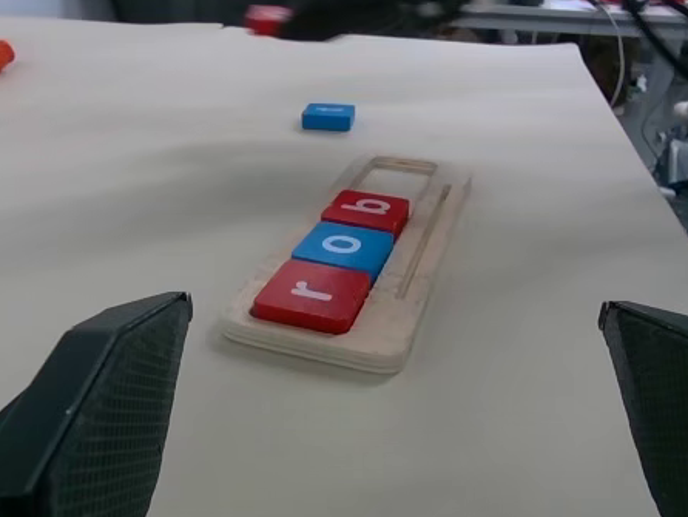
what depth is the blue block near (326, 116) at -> I'd say 0.406 metres.
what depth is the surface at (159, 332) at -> I'd say 0.089 metres.
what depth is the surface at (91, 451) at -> I'd say 0.064 metres.
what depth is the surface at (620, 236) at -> I'd say 0.279 metres.
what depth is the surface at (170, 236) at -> I'd say 0.259 metres.
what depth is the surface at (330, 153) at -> I'd say 0.364 metres.
